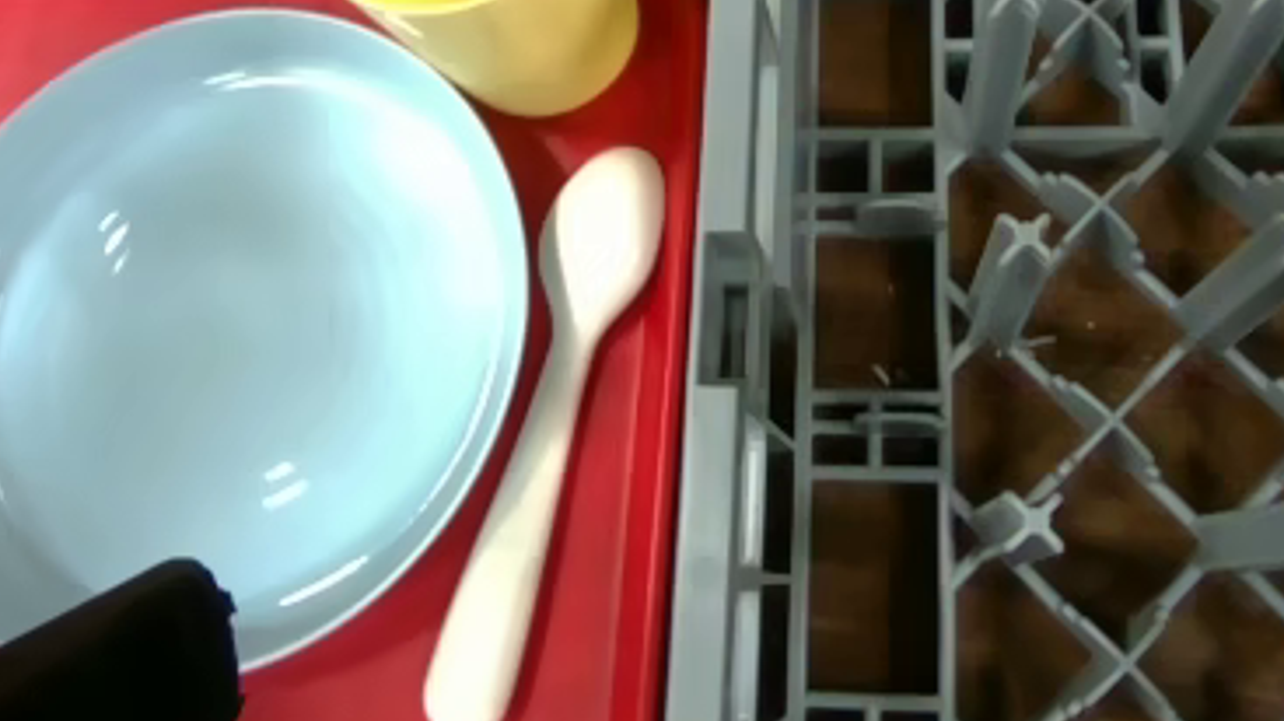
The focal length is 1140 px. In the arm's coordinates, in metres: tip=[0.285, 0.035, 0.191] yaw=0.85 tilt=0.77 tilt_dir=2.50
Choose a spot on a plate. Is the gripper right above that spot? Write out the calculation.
Plate: pixel (201, 327)
Spot straight below the gripper: (833, 607)
Error right in the image ≈ -0.179 m
Error up in the image ≈ 0.075 m
Image right, in the arm's axes = (cos(yaw), sin(yaw)) = (cos(0.85), sin(0.85)) = (0.660, 0.751)
Image up, in the arm's axes = (-sin(yaw), cos(yaw)) = (-0.751, 0.660)
Move = error right * image right + error up * image up = -0.179 * (0.660, 0.751) + 0.075 * (-0.751, 0.660) = (-0.174, -0.085) m
Target = tip + move = (0.285, 0.035) + (-0.174, -0.085) = (0.111, -0.050) m
Distance to move = sqrt((-0.174)^2 + (-0.085)^2) = 0.194 m
Lined up (within 0.02 m)? 0.194 >= 0.02, so no
